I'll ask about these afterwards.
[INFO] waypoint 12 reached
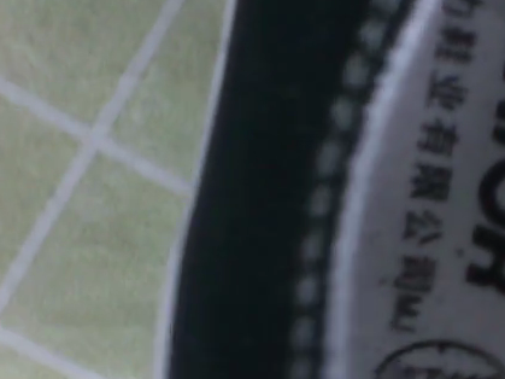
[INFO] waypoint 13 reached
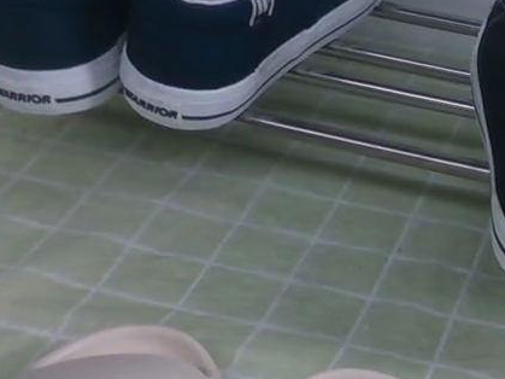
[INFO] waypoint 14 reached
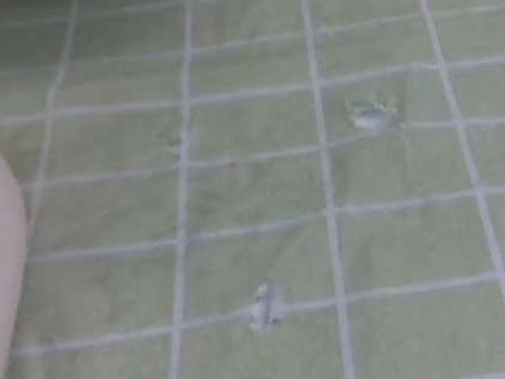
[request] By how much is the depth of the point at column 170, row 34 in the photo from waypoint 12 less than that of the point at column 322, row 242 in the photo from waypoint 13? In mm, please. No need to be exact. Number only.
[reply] 428
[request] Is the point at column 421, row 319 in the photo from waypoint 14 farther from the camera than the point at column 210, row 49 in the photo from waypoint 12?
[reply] Yep
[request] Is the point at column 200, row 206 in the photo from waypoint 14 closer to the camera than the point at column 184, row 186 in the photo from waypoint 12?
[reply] Nope
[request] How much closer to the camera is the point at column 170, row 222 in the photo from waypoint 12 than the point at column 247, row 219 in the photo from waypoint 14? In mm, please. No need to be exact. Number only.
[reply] 146
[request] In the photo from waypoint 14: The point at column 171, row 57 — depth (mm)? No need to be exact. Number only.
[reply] 450
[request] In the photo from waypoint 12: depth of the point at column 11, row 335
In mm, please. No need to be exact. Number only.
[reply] 213
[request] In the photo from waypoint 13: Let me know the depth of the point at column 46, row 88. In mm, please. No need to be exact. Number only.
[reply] 620
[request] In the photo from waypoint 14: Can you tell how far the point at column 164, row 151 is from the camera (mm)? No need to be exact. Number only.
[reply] 401
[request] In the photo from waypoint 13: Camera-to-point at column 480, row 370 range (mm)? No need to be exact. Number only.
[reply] 555
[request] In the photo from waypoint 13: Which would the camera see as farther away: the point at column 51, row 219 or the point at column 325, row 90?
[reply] point at column 325, row 90
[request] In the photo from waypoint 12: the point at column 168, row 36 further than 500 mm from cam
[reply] Nope
